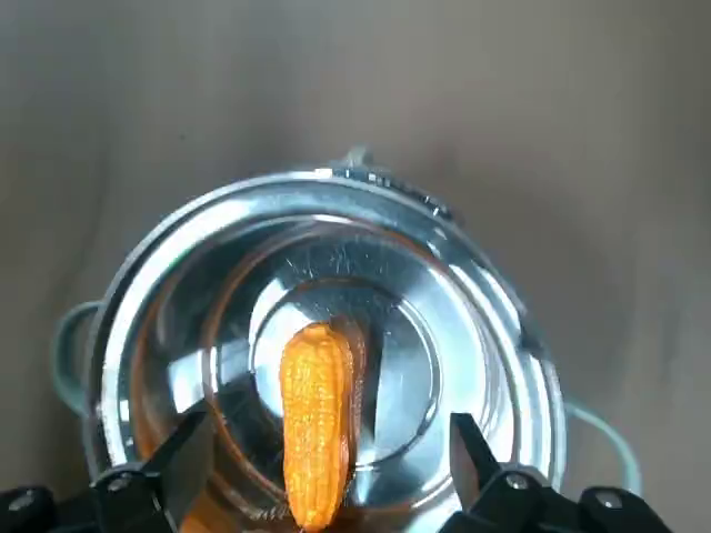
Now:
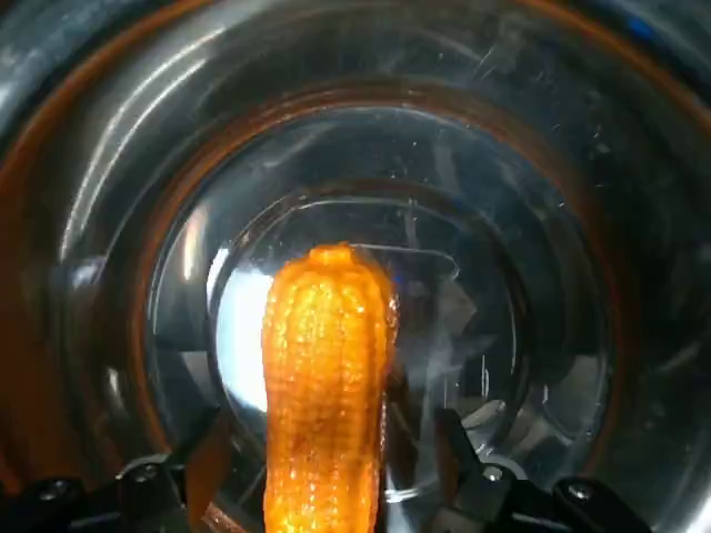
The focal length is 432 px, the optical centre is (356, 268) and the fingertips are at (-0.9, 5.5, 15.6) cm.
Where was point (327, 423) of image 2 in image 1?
[313, 421]
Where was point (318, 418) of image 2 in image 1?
[308, 419]
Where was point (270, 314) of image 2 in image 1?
[283, 363]
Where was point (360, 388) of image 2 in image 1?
[330, 402]
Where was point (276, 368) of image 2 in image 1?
[286, 392]
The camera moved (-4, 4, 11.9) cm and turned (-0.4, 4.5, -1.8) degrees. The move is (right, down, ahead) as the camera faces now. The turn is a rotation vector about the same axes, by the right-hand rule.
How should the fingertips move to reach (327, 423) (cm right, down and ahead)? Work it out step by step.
Same point in image 1: (313, 421)
Lens distortion: small
Corrected for the turn = (313, 421) rotated by (0.4, -4.5, 1.8) degrees = (274, 417)
Parallax in x = 274 − 327 = -53 px
Pixels from centre = 274 − 356 = -82 px
Depth = (focal length × move right − pixels from centre × move ahead) / parallax = (432 × (-4) − (-82) × 11.9) / (-53) = (-1728 − (-975.8)) / (-53) = -752.2 / (-53) = 14.2 cm
Right of the camera = (x − centre x) × depth / focal length = (327 − 356) × 14.2 / 432 = -1.0 cm
Down from the camera = (y − centre y) × depth / focal length = (423 − 268) × 14.2 / 432 = 5.1 cm
From the fingertips = (right, down, depth) − fingertips = (-1.0, 5.1, 14.2) − (-0.9, 5.5, 15.6) = (-0.1, -0.4, -1.4) cm
Between the fingers? yes
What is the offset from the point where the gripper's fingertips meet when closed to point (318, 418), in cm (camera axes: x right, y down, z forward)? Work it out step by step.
Same point in image 1: (308, 419)
Lens distortion: small
Corrected for the turn = (308, 419) rotated by (0.4, -4.5, 1.8) degrees = (269, 415)
Parallax in x = 269 − 318 = -49 px
Pixels from centre = 269 − 356 = -87 px
Depth = (focal length × move right − pixels from centre × move ahead) / parallax = (432 × (-4) − (-87) × 11.9) / (-49) = (-1728 − (-1035.3)) / (-49) = -692.7 / (-49) = 14.1 cm
Right of the camera = (x − centre x) × depth / focal length = (318 − 356) × 14.1 / 432 = -1.2 cm
Down from the camera = (y − centre y) × depth / focal length = (418 − 268) × 14.1 / 432 = 4.9 cm
From the fingertips = (right, down, depth) − fingertips = (-1.2, 4.9, 14.1) − (-0.9, 5.5, 15.6) = (-0.3, -0.6, -1.5) cm
Between the fingers? yes
